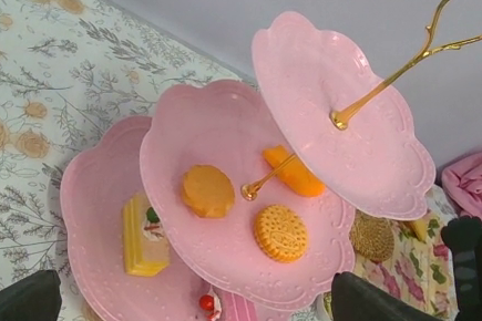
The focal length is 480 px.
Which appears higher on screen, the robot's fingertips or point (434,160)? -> In the picture, point (434,160) appears higher than the robot's fingertips.
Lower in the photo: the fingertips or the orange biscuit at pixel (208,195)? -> The fingertips are lower in the photo.
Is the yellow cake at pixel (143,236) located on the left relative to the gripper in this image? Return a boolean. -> true
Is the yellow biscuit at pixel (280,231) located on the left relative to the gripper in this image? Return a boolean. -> false
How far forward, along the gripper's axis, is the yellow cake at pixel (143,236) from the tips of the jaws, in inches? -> Something like 6.4 in.
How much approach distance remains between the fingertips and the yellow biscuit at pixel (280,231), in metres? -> Approx. 0.149 m.
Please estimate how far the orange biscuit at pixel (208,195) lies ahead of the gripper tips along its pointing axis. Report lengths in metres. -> About 0.151 m.
